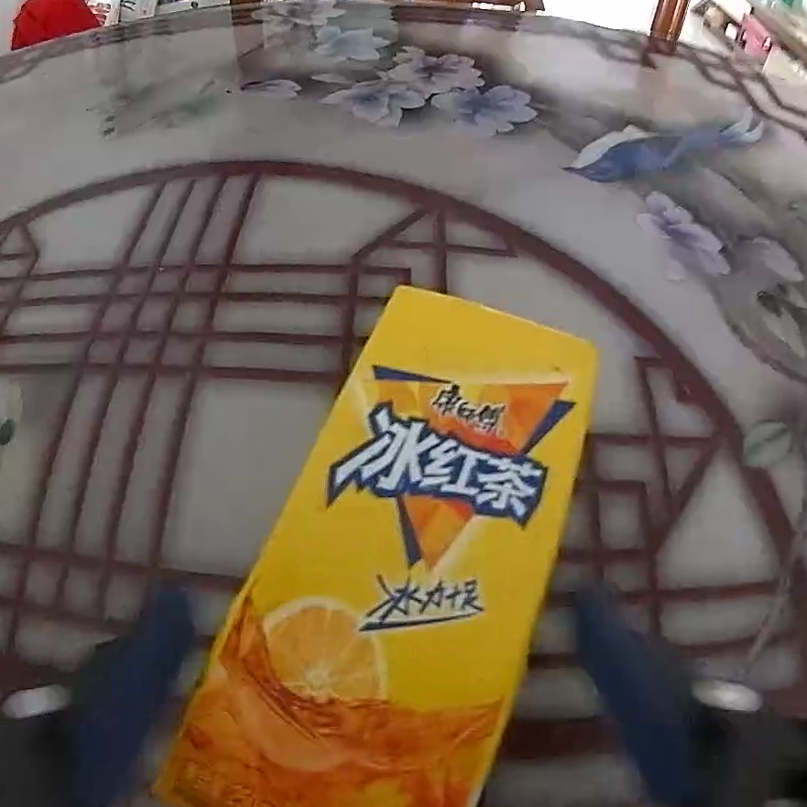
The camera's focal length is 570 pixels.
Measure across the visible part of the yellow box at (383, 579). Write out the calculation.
Actual size: about 5.4 cm
Edges: (272, 533), (530, 641)
Apparent size = sqrt((530 - 272)^2 + (641 - 533)^2) = 280 px
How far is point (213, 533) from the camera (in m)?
0.145
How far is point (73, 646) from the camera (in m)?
0.128
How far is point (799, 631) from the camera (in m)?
0.129
